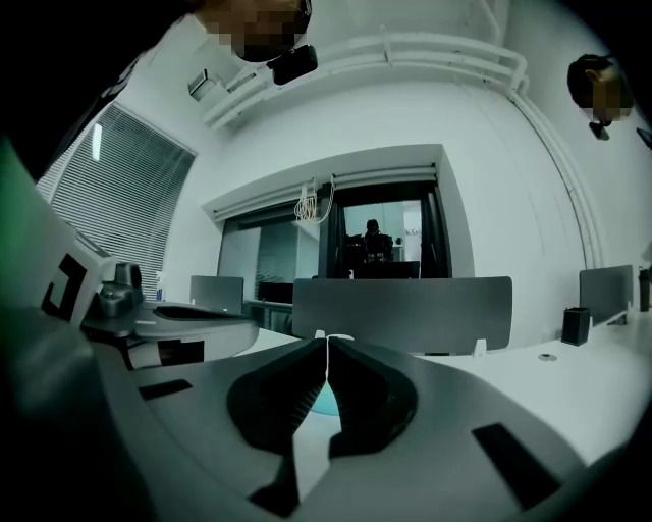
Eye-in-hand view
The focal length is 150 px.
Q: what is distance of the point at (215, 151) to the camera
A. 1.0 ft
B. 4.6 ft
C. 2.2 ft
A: B.
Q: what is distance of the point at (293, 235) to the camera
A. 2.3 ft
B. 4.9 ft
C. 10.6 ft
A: B.
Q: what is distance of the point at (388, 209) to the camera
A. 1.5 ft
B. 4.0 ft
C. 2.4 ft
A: B.
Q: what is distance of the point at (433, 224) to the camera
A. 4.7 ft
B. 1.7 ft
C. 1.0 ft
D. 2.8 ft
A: D.
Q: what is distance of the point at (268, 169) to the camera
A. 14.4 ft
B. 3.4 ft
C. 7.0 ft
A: B.
